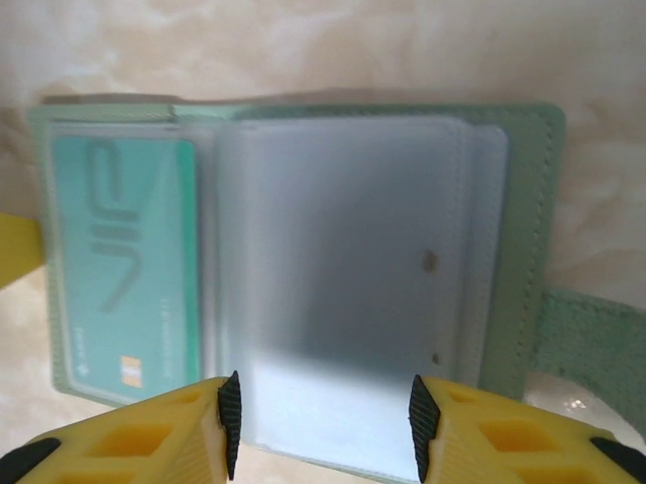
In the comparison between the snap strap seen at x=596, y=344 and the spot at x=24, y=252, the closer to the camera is the snap strap seen at x=596, y=344.
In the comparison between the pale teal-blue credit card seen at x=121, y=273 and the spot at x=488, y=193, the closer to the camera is the spot at x=488, y=193.
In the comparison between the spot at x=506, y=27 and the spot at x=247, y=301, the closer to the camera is the spot at x=506, y=27.
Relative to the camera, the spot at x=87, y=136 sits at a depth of 13 cm.
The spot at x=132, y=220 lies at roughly 12 cm from the camera.
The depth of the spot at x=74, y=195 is 13 cm.
